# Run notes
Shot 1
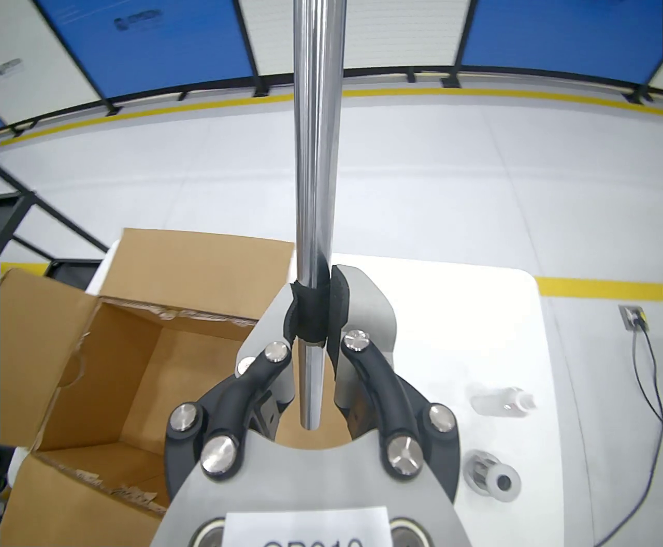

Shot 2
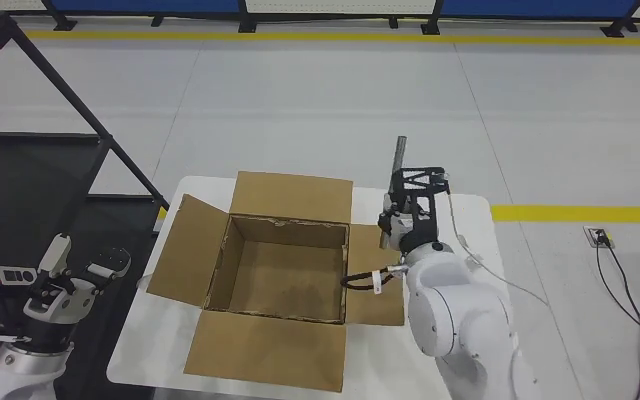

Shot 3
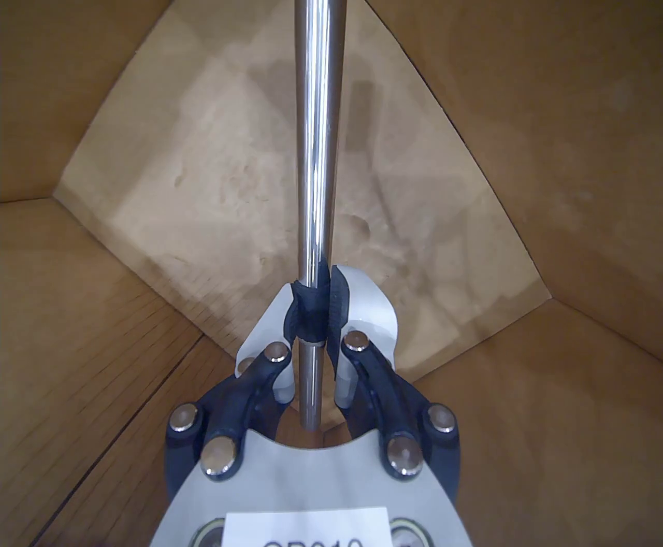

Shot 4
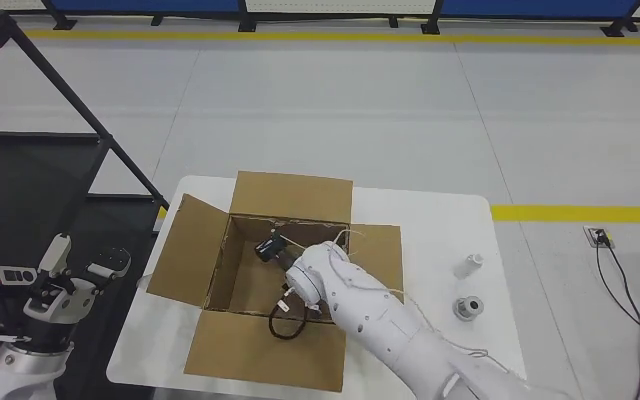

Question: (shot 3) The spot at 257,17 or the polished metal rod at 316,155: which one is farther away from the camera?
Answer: The spot at 257,17 is more distant.

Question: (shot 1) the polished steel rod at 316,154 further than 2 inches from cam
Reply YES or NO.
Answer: YES

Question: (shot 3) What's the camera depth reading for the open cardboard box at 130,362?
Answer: It's roughly 5.7 inches from the lens.

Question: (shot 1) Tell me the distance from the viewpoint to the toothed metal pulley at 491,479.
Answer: It's roughly 11.8 inches from the lens.

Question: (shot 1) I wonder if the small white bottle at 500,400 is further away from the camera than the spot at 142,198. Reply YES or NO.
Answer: NO

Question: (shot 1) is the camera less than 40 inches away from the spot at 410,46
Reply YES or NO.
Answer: NO

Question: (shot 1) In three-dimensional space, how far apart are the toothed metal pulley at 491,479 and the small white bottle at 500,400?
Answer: It's about 3.8 inches.

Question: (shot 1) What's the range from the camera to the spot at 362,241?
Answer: 50.3 inches.

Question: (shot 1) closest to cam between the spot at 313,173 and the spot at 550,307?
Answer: Closer: the spot at 313,173

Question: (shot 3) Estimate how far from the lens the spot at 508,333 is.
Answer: 7.4 inches or so.

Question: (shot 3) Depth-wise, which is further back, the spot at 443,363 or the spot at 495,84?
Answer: The farther one is the spot at 443,363.

